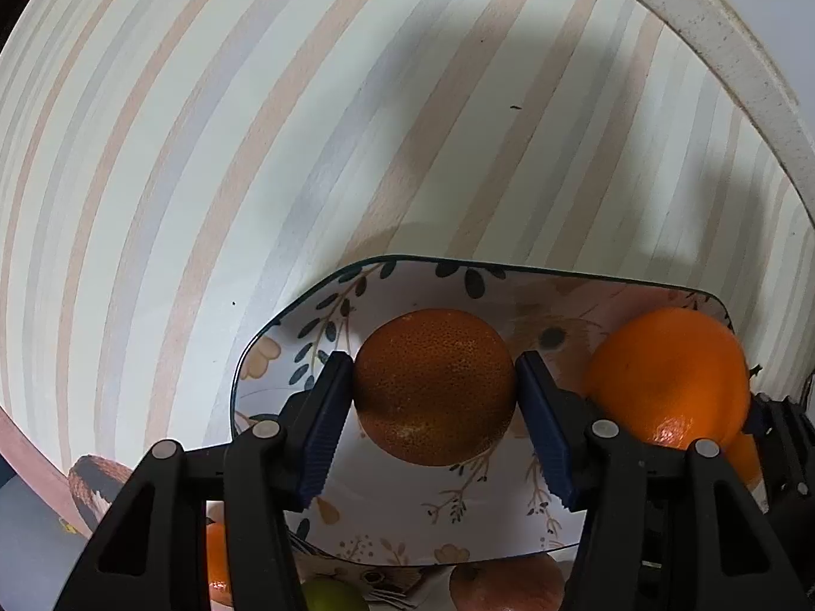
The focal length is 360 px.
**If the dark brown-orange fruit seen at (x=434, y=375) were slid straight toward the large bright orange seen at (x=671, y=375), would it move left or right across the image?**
Right.

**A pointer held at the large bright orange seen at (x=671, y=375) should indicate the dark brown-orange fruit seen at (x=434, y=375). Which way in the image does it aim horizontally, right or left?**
Left.

